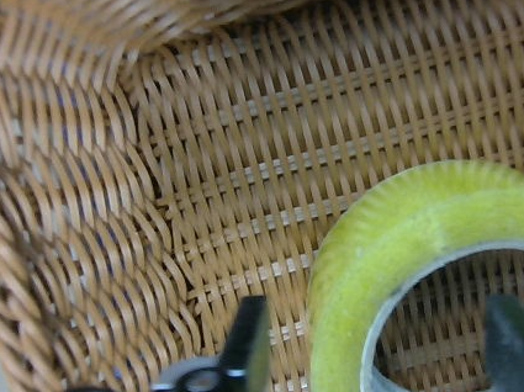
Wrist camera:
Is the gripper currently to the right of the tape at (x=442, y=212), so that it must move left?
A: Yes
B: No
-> B
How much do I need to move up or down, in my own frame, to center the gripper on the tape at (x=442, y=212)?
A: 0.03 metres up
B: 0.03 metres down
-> A
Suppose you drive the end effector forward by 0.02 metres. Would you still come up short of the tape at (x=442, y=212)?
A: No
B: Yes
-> A
